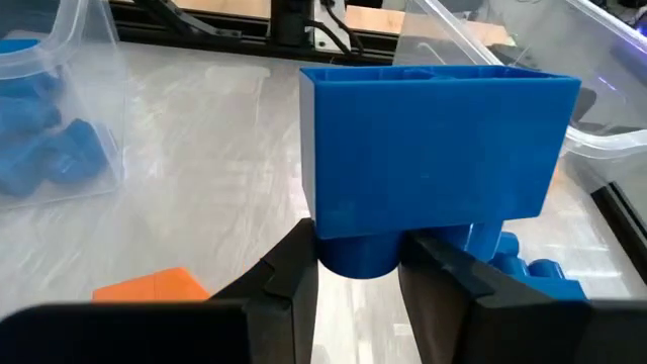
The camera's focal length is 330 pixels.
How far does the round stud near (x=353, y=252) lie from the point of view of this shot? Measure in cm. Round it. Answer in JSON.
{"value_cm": 9}

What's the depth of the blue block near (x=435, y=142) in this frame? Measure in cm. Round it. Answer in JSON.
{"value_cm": 8}

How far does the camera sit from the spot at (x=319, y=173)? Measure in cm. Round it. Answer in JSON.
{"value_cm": 8}

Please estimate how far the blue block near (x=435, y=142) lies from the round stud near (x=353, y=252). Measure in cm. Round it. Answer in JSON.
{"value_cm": 4}

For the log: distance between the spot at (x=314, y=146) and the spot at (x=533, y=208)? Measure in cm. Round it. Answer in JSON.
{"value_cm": 6}

